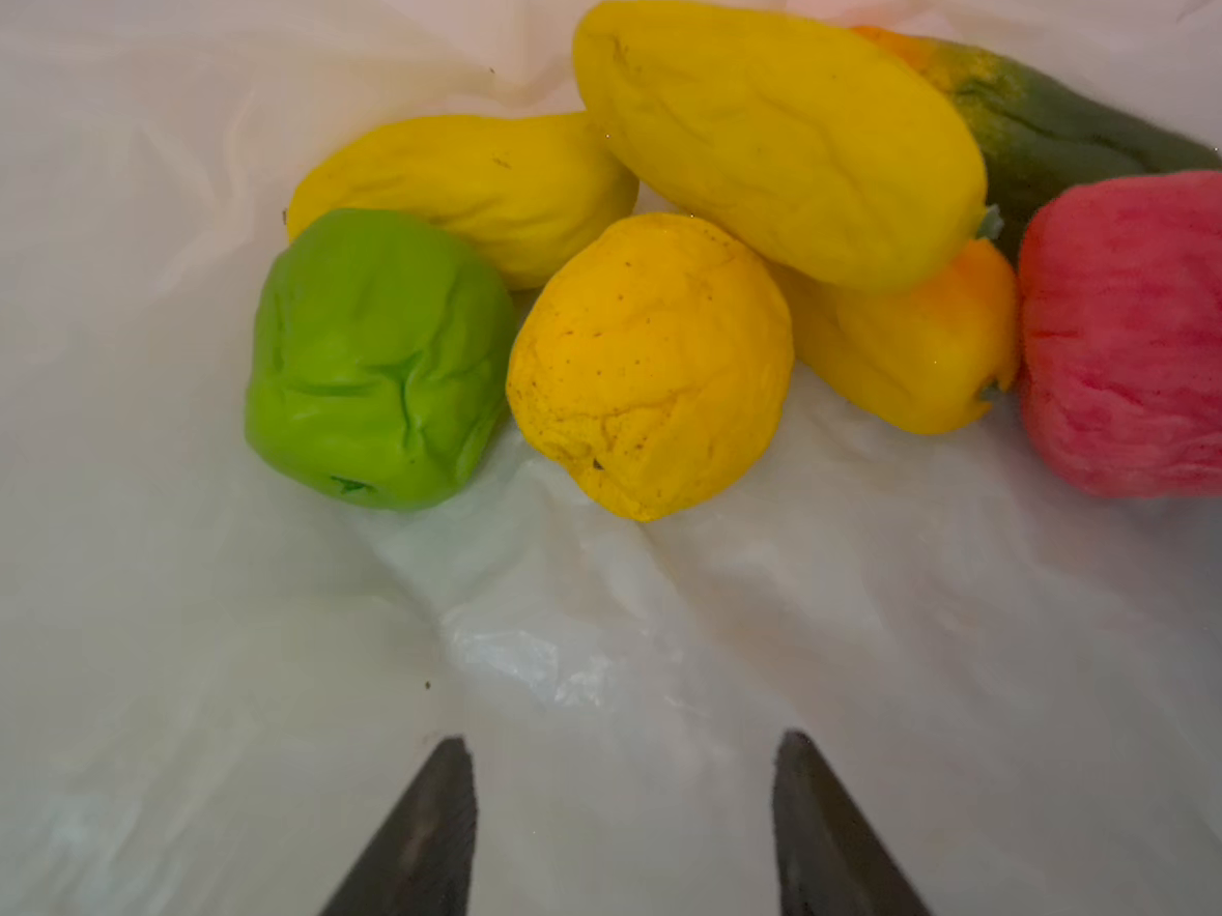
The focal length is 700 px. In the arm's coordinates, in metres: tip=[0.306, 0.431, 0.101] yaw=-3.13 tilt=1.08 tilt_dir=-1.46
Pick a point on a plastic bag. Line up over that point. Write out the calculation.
Plastic bag: at (43, 688)
Spot straight below the gripper: (677, 821)
Error right in the picture ≈ -0.185 m
Error up in the picture ≈ 0.034 m
Picture right, in the arm's axes = (cos(yaw), sin(yaw)) = (cos(-3.13), sin(-3.13)) = (-1.000, -0.012)
Picture up, in the arm's axes = (-sin(yaw), cos(yaw)) = (0.012, -1.000)
Move = error right × picture right + error up × picture up = -0.185 × (-1.000, -0.012) + 0.034 × (0.012, -1.000) = (0.185, -0.032) m
Target = tip + move = (0.306, 0.431) + (0.185, -0.032) = (0.491, 0.399) m
Distance to move = √(0.185² + (-0.032)²) = 0.188 m
Lined up to begin with (within 0.02 m)? 0.188 ≥ 0.02, so no
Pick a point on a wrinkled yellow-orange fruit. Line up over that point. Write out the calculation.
Wrinkled yellow-orange fruit: at (650, 365)
Spot straight below the gripper: (677, 821)
Error right in the picture ≈ 0.005 m (measured parallel to the ground, though from here the point appears left of the landing spot)
Error up in the picture ≈ 0.077 m
Picture right, in the arm's axes = (cos(yaw), sin(yaw)) = (cos(-3.13), sin(-3.13)) = (-1.000, -0.012)
Picture up, in the arm's axes = (-sin(yaw), cos(yaw)) = (0.012, -1.000)
Move = error right × picture right + error up × picture up = 0.005 × (-1.000, -0.012) + 0.077 × (0.012, -1.000) = (-0.004, -0.077) m
Target = tip + move = (0.306, 0.431) + (-0.004, -0.077) = (0.302, 0.354) m
Distance to move = √((-0.004)² + (-0.077)²) = 0.077 m
Lined up to begin with (within 0.02 m)? 0.077 ≥ 0.02, so no
